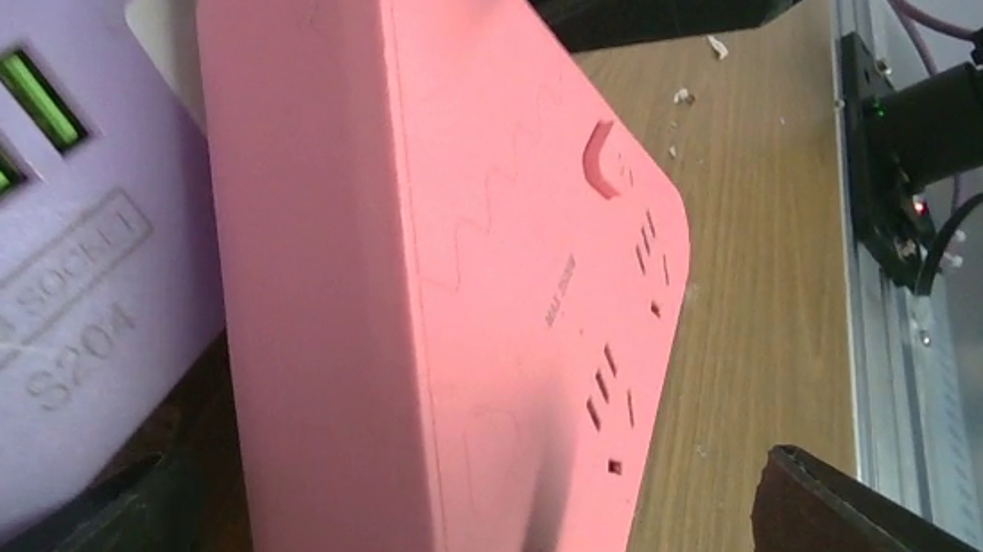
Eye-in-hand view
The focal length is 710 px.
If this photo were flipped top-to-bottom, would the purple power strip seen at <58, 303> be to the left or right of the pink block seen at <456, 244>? left
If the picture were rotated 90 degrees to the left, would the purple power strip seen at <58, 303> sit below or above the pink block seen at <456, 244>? below
